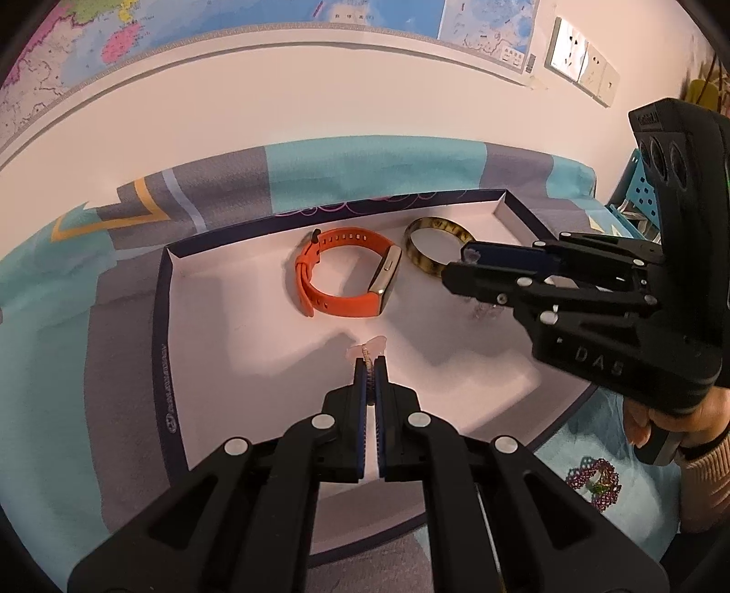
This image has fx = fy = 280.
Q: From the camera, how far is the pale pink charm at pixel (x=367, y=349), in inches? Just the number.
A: 5.2
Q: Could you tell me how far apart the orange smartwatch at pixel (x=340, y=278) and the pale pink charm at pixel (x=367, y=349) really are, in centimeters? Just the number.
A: 6.5
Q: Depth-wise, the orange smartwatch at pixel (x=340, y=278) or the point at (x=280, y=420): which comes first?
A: point at (x=280, y=420)
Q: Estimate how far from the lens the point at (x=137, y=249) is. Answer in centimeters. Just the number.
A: 19.4
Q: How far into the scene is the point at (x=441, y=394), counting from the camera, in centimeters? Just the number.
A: 14.4
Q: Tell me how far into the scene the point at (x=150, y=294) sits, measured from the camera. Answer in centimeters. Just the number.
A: 15.3
